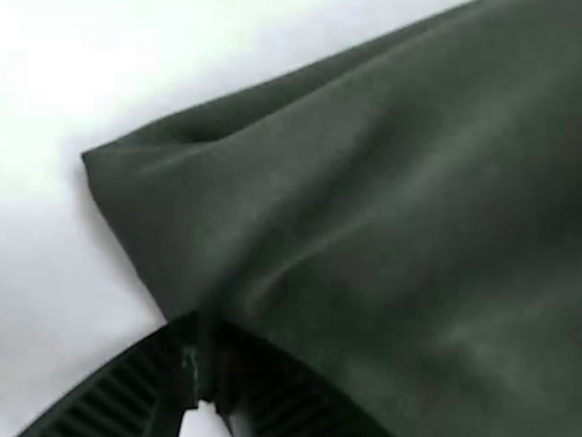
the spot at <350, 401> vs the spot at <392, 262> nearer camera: the spot at <350, 401>
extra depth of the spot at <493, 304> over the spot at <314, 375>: 1 in
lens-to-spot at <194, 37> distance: 4 in
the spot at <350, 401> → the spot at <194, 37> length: 3 in
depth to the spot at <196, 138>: 5 in
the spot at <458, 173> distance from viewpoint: 5 in
